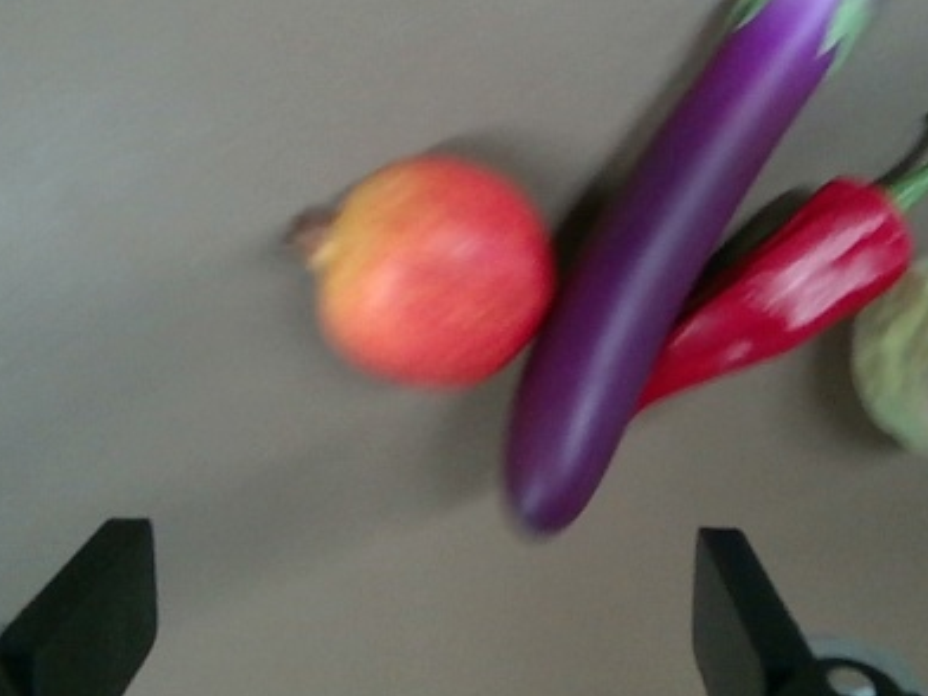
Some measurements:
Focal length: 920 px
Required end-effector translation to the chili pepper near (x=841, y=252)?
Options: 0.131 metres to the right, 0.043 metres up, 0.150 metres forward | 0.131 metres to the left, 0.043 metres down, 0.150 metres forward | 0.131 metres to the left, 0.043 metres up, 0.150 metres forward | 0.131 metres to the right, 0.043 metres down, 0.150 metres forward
0.131 metres to the right, 0.043 metres up, 0.150 metres forward

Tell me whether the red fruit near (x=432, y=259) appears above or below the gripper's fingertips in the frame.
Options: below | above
above

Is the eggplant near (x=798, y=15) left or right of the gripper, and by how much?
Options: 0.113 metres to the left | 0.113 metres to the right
0.113 metres to the right

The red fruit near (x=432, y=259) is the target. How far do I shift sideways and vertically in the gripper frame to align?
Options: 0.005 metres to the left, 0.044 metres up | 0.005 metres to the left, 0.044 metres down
0.005 metres to the left, 0.044 metres up

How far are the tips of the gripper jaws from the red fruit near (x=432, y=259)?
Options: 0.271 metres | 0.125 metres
0.125 metres

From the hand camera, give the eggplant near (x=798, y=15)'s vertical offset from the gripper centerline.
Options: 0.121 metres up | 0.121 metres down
0.121 metres up

